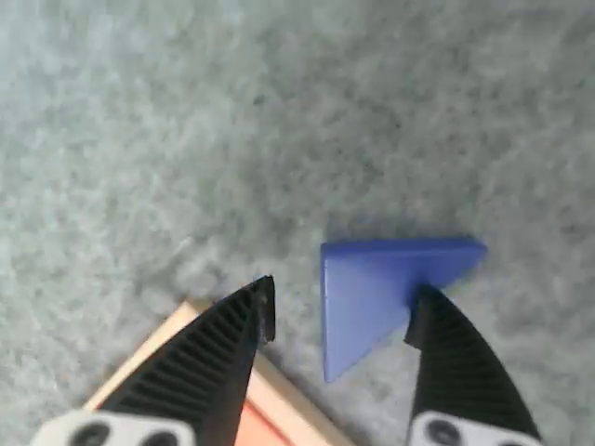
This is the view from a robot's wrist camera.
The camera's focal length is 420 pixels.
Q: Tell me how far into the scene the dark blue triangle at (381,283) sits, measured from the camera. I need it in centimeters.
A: The depth is 11.3cm.
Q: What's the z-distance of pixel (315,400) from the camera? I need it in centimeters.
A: Somewhere near 14.2cm.
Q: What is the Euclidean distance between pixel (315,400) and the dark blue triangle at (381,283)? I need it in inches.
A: Around 2.2in.
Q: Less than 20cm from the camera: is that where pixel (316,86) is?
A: yes
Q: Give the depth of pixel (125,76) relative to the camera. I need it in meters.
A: Its depth is about 0.119m.
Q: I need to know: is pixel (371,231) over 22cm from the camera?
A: no
